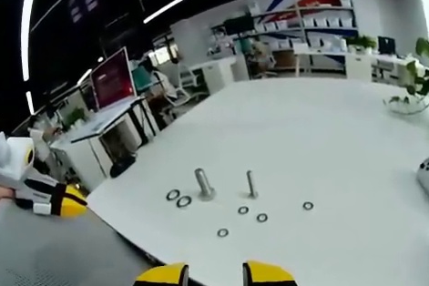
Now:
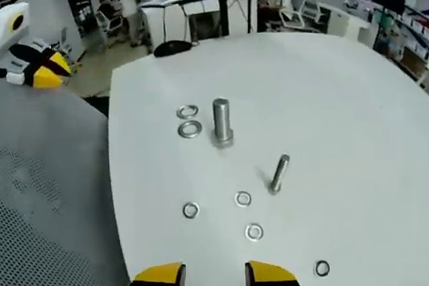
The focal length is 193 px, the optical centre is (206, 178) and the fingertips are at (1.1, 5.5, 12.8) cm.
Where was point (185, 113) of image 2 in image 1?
[172, 196]
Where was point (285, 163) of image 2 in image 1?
[251, 175]
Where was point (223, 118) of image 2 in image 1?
[204, 180]
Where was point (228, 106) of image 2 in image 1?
[203, 171]
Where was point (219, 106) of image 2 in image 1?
[199, 173]
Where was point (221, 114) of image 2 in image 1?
[202, 178]
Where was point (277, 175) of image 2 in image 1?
[251, 187]
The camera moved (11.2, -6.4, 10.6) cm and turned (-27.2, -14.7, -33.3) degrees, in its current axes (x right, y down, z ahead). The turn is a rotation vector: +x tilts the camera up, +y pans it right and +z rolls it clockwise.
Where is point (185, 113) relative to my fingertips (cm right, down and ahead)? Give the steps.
Same point in image 1: (172, 196)
Lens distortion: small
Without the rotation = (172, 196) rotated by (27.2, 14.7, 33.3) degrees = (243, 97)
Disparity in x = 243 - 185 = 58 px
Pixels from centre = 243 - 206 = 37 px
Depth = (focal length · move right - pixels from centre · move ahead) / disparity = (193 · 11.2 - 37 · 10.6) / 58 = (2161.6 - 392.2) / 58 = 1769.4 / 58 = 30.5 cm
Right of the camera ≈ -3.4 cm
Down from the camera ≈ -10.8 cm
From the fingertips = (right, down, depth) - fingertips = (-3.4, -10.8, 30.5) - (1.1, 5.5, 12.8) = (-4.5, -16.3, 17.7) cm
Would closing now pinch that exact spot? no
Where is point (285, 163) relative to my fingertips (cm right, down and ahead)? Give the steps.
Same point in image 1: (251, 175)
Lens distortion: small
Without the rotation = (251, 175) rotated by (27.2, 14.7, 33.3) degrees = (335, 124)
Disparity in x = 335 - 285 = 50 px
Pixels from centre = 335 - 206 = 129 px
Depth = (focal length · move right - pixels from centre · move ahead) / disparity = (193 · 11.2 - 129 · 10.6) / 50 = (2161.6 - 1367.4) / 50 = 794.2 / 50 = 15.9 cm
Right of the camera ≈ 6.9 cm
Down from the camera ≈ -1.3 cm
From the fingertips = (right, down, depth) - fingertips = (6.9, -1.3, 15.9) - (1.1, 5.5, 12.8) = (5.8, -6.8, 3.1) cm
Would closing now pinch that exact spot? no
